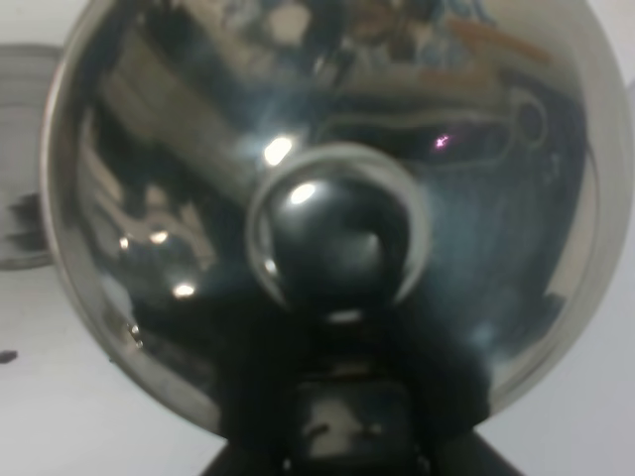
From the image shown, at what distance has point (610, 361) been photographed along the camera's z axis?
0.40m

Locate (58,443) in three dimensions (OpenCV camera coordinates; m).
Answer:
(-0.159, 0.124, 0.370)

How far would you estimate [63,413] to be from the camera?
1.140 ft

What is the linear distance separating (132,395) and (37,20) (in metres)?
0.24

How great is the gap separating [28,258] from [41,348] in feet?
0.21

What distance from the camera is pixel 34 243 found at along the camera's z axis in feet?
0.82

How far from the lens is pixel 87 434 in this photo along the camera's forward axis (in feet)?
1.24

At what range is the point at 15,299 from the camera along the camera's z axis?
267 millimetres

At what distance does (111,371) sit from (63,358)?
34mm

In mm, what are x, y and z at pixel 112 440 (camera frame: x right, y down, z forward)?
(-135, 131, 397)

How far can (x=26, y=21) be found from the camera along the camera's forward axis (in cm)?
18.5

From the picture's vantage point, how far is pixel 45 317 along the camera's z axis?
28.3 cm

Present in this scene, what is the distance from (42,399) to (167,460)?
0.15 meters

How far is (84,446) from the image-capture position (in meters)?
0.39

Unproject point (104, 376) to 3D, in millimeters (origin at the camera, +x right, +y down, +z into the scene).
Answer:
(-120, 76, 339)

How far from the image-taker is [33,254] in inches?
9.94
